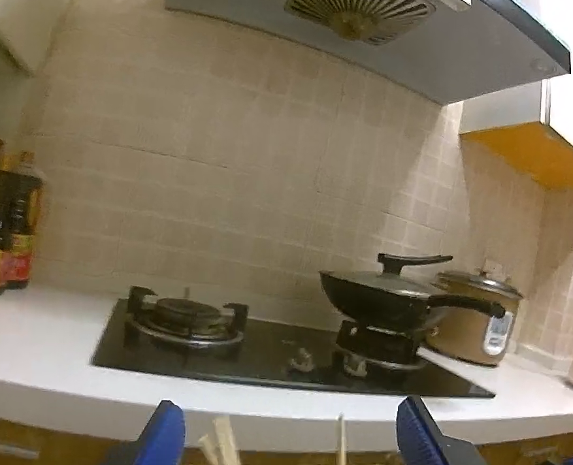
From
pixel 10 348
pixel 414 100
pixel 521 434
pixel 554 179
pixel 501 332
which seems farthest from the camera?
pixel 554 179

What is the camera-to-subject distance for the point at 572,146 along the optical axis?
3.155 feet

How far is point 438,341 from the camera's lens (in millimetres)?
1066

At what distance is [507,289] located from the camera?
99.0 centimetres

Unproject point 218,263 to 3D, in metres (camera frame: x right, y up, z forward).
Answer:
(-0.174, -0.077, 1.017)

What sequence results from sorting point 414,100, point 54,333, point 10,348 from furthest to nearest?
point 414,100
point 54,333
point 10,348

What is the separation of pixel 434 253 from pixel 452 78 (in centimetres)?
55.5

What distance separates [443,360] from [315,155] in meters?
0.649

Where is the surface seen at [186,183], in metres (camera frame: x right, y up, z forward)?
(-0.249, 0.129, 0.987)

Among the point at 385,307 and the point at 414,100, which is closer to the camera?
the point at 385,307

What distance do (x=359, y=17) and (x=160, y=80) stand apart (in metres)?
0.510

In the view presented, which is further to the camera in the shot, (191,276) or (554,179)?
(554,179)

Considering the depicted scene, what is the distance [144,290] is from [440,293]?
0.552 meters

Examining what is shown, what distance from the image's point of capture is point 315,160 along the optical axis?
109.4 centimetres

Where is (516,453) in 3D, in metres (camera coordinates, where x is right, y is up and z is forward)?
(0.467, -0.420, 0.616)

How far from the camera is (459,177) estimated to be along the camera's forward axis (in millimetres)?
1254

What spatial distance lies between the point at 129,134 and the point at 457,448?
1.007 meters

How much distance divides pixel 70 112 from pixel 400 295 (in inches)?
34.94

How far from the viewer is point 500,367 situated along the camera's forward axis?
1.005 m

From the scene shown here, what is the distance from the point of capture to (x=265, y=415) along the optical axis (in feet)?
1.425

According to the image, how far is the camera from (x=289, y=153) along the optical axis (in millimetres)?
1068

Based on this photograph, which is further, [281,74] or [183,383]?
[281,74]

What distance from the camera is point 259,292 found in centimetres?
105.2
